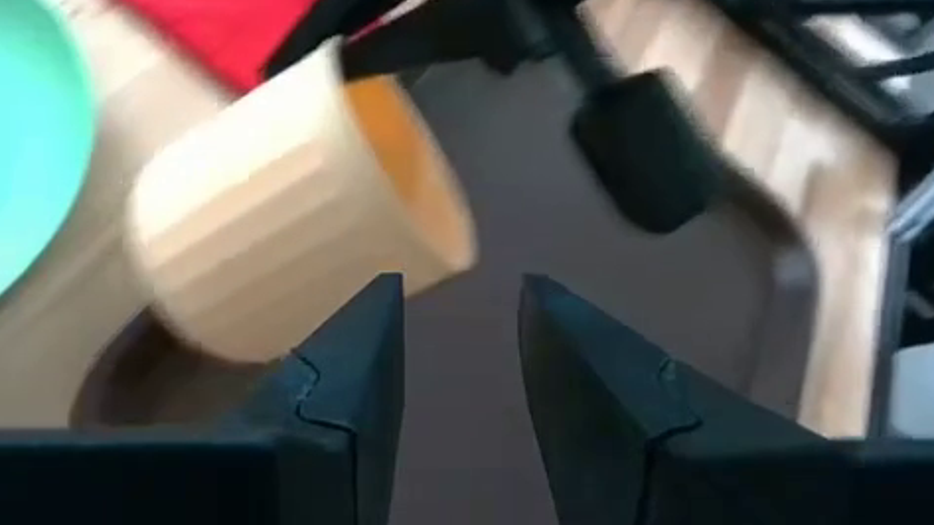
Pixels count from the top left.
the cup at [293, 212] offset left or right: 4.4 cm left.
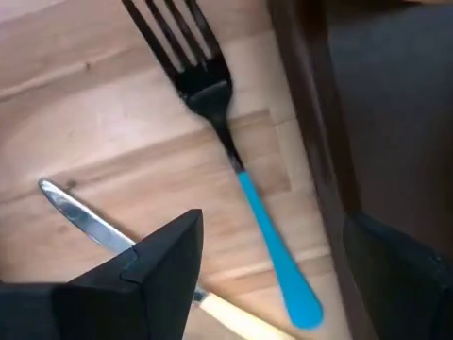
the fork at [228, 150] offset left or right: 2.0 cm left.
